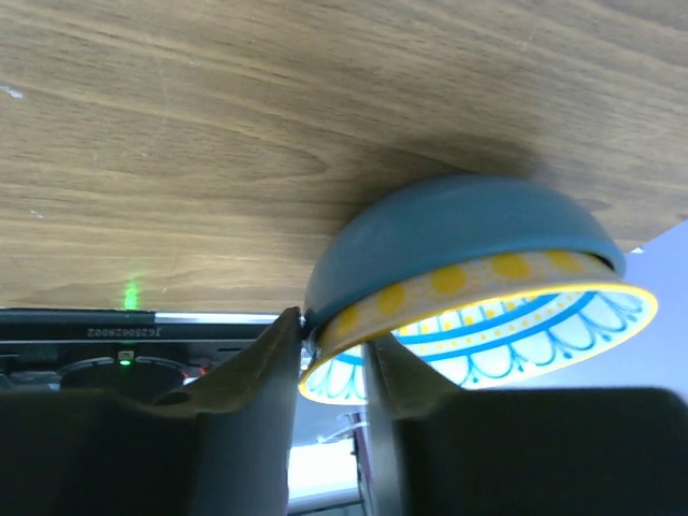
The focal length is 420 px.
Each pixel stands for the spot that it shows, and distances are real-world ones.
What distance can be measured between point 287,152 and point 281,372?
0.221ft

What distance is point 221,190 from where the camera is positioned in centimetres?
13.9

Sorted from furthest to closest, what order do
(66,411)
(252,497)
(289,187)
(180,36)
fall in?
(289,187) > (180,36) > (252,497) > (66,411)

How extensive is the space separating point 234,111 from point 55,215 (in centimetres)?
7.3

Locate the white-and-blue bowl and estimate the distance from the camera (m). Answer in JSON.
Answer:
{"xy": [462, 324], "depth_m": 0.204}

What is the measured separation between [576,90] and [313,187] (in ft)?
0.29

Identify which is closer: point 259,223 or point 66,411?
point 66,411

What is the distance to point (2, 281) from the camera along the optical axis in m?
0.16

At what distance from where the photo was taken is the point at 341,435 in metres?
0.69

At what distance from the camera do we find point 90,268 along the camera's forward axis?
0.17 m

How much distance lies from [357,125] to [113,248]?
103 millimetres

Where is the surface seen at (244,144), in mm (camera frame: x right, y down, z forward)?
(-30, -34, 124)

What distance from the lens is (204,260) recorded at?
175 mm

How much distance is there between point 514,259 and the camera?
110 millimetres

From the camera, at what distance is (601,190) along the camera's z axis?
179 millimetres

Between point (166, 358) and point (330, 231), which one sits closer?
point (330, 231)

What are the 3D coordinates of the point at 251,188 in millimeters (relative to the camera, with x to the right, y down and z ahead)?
(-32, -24, 141)

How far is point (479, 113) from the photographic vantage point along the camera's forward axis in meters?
0.13
